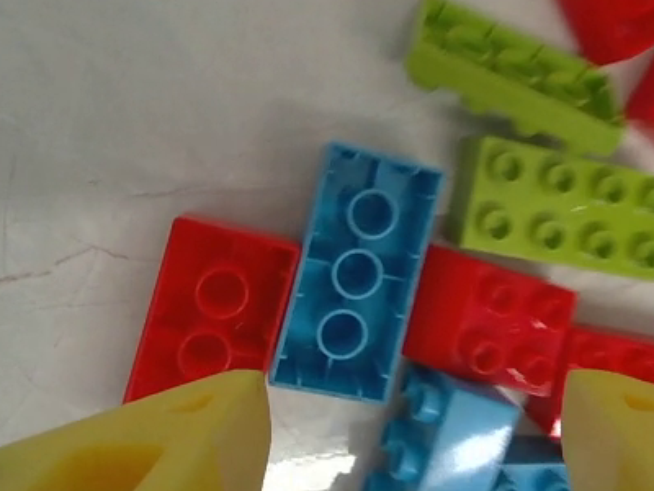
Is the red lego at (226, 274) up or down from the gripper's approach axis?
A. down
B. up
A.
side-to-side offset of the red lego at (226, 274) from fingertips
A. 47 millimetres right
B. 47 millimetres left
B.
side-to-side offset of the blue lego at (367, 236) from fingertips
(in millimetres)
12 millimetres left
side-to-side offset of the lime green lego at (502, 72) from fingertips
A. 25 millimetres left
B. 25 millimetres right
B.
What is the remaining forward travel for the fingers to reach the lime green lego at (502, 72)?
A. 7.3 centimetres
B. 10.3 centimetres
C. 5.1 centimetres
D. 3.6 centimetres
B.
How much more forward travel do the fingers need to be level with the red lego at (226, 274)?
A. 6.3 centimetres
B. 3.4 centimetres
A.
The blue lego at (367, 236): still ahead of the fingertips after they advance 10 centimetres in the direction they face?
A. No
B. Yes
A.
